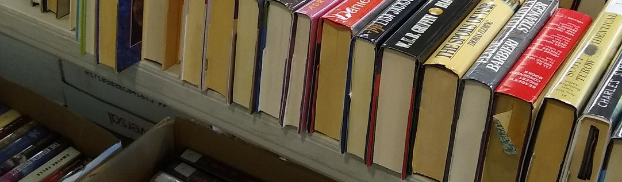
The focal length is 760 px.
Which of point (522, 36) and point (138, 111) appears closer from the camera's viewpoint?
point (522, 36)

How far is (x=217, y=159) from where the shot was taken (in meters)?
1.51

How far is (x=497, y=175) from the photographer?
895mm

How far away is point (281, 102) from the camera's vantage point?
3.35 feet

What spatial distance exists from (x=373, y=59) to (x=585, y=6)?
13.7 inches

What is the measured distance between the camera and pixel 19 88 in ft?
5.42

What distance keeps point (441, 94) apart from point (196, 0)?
1.18 feet

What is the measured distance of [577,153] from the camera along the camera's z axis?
2.62ft

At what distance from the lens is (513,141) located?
85 cm

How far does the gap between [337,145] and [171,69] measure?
0.29 meters

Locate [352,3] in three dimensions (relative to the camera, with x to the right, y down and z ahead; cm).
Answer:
(5, -11, 95)

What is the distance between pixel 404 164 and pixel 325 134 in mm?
122

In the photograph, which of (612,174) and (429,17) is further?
(429,17)

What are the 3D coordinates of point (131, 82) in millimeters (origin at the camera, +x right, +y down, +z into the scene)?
(-268, -14, 1170)

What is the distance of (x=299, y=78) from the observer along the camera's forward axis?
977 millimetres

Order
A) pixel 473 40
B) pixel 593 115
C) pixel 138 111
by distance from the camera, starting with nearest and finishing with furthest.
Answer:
pixel 593 115
pixel 473 40
pixel 138 111

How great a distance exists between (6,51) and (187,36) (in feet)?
3.58

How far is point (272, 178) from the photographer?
145 centimetres

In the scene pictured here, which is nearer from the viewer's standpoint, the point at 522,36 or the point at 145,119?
the point at 522,36

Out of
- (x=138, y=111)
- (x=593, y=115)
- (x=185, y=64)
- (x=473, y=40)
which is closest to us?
(x=593, y=115)

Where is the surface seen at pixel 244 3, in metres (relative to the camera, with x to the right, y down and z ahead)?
(-0.08, -0.11, 0.96)

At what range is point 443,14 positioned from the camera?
3.07 feet

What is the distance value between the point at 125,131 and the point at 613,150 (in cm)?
139
